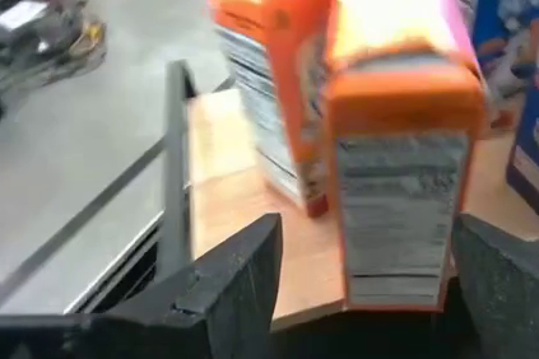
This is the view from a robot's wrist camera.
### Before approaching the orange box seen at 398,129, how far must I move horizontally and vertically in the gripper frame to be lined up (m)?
0.007 m to the right / 0.026 m up

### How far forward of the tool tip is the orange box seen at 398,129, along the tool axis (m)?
0.007 m

